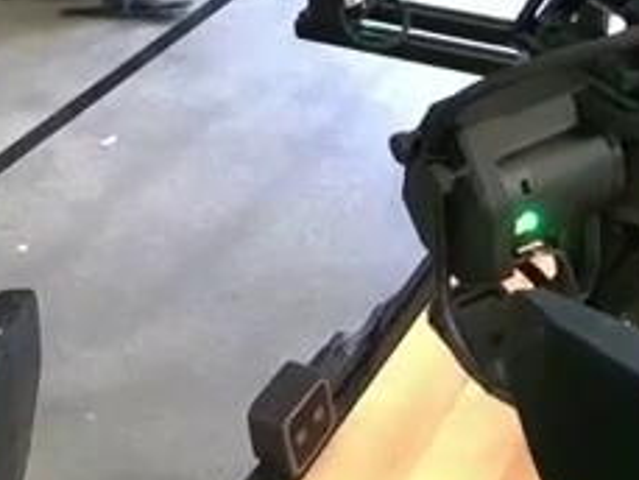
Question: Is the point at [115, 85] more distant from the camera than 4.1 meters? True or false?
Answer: False

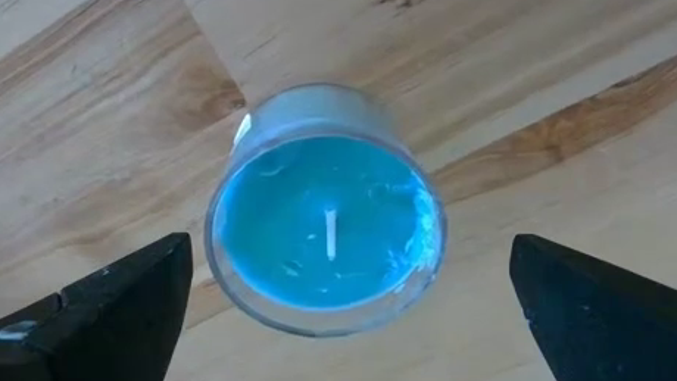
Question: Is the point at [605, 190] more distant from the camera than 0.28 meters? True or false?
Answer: False

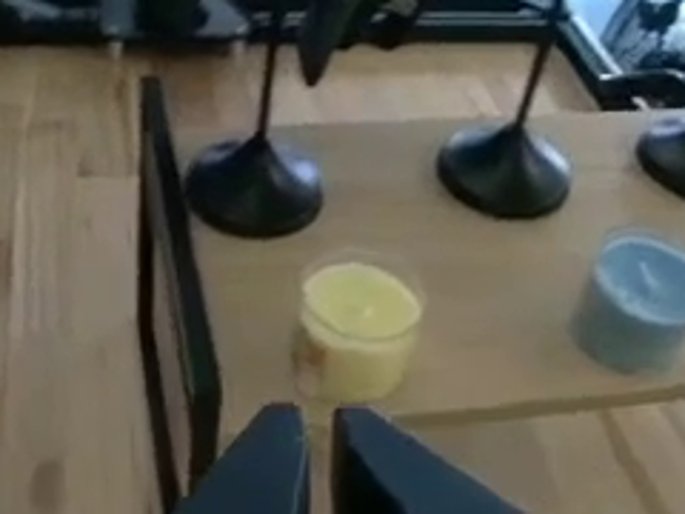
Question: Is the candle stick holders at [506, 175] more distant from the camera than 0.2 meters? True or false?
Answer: True

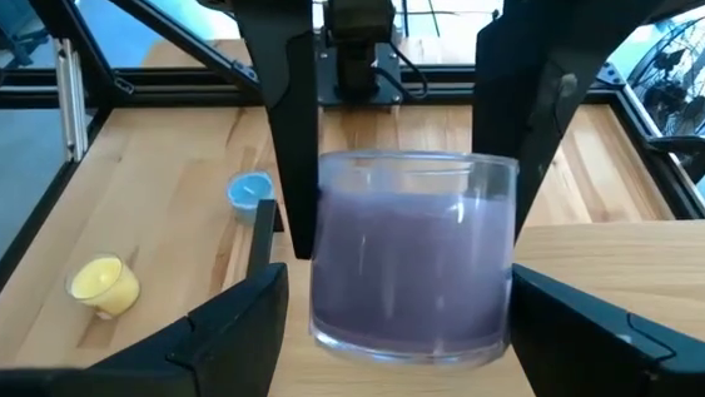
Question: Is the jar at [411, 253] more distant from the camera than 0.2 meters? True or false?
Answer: False

